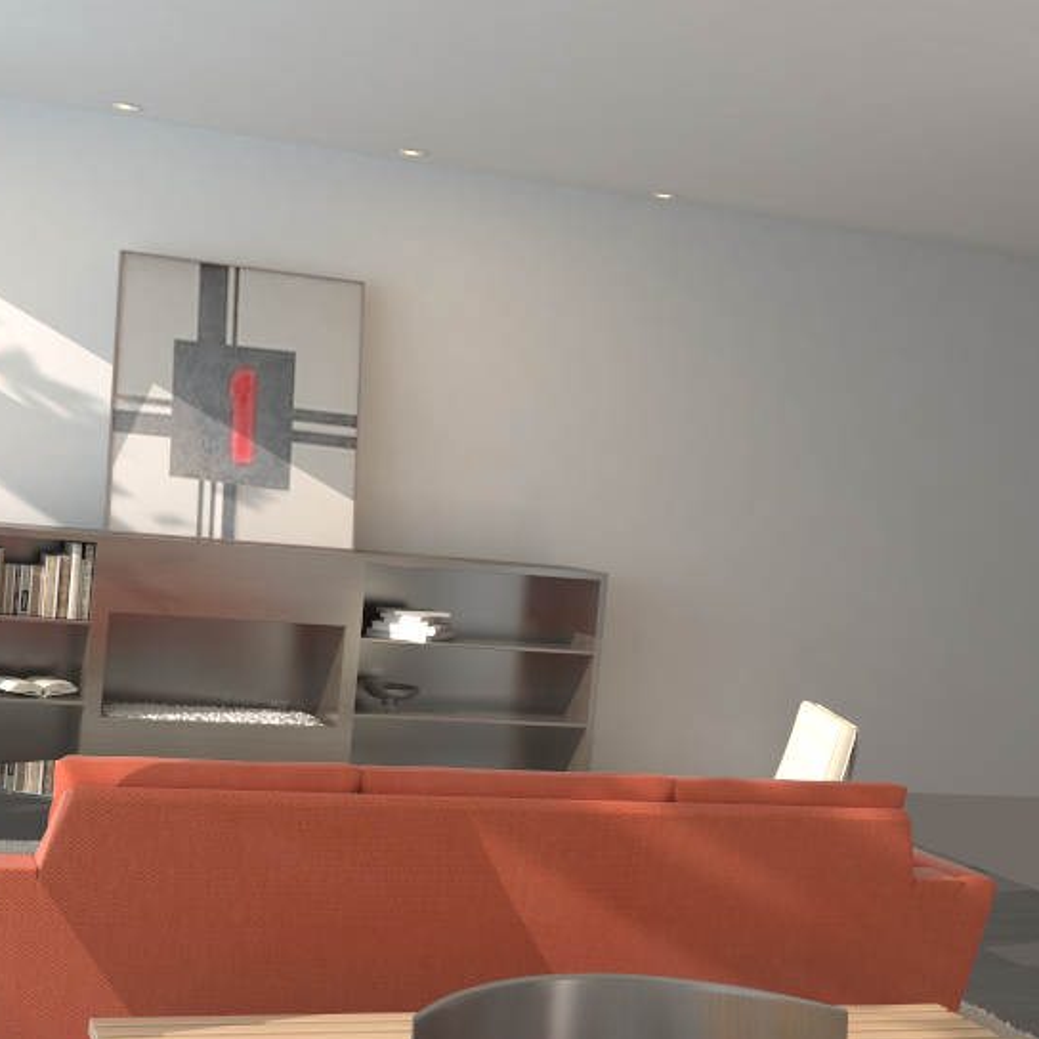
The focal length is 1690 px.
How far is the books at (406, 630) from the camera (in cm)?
826.4
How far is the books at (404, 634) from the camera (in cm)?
826.6
